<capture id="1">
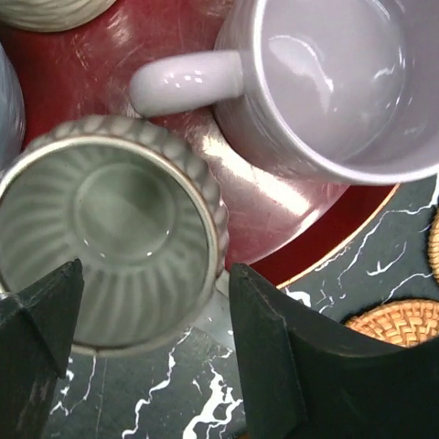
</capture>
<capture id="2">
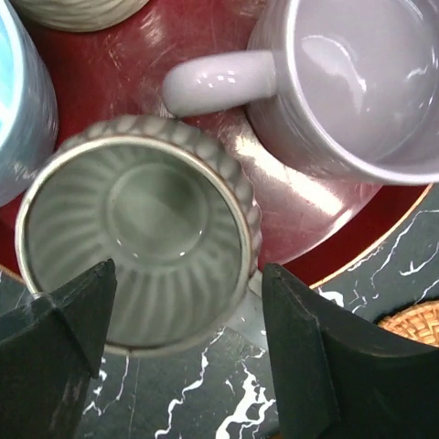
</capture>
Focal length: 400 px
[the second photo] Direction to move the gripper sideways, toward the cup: right.
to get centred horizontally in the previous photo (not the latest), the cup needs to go left.
